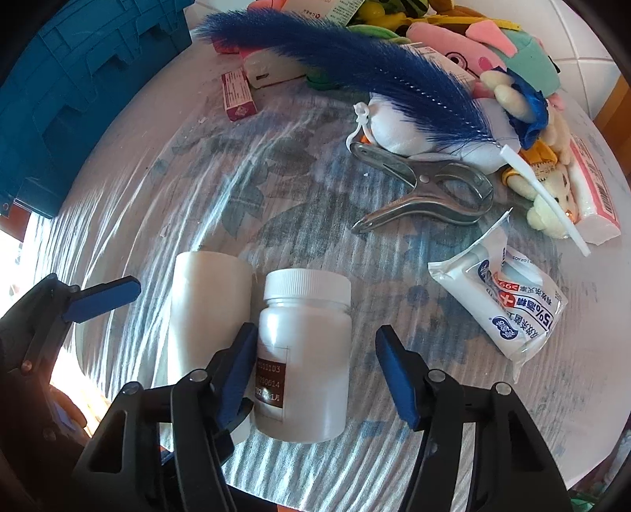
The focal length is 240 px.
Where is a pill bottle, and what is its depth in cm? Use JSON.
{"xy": [303, 354], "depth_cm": 9.9}
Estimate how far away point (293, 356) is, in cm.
10.0
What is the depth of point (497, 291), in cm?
12.3
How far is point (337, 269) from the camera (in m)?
0.15
